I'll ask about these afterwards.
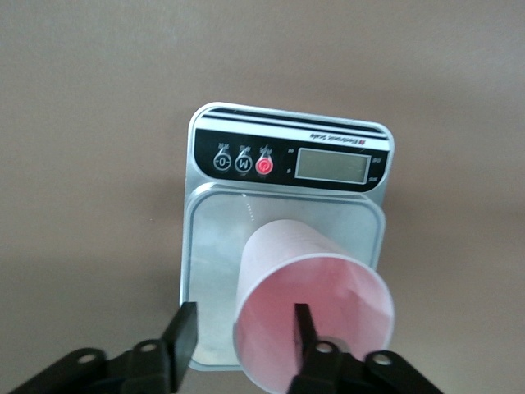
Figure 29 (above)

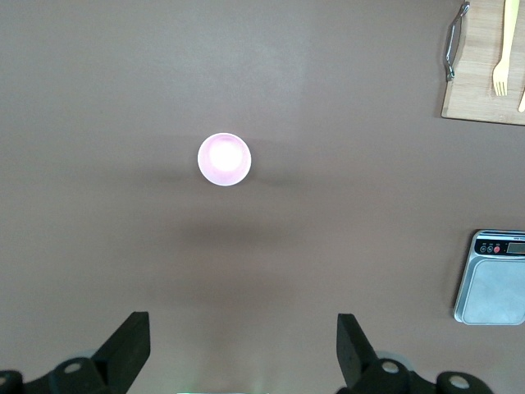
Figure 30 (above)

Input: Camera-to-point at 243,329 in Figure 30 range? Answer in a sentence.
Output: The range from the camera to the point at 243,329 in Figure 30 is 62.4 centimetres.
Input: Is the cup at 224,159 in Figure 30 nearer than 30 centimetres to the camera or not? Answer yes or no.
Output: No
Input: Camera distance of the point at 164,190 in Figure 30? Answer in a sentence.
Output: Relative to the camera, the point at 164,190 in Figure 30 sits at a depth of 53.6 centimetres.
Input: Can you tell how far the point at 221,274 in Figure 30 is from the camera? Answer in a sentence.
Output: The camera sees the point at 221,274 in Figure 30 at a depth of 58.8 centimetres.
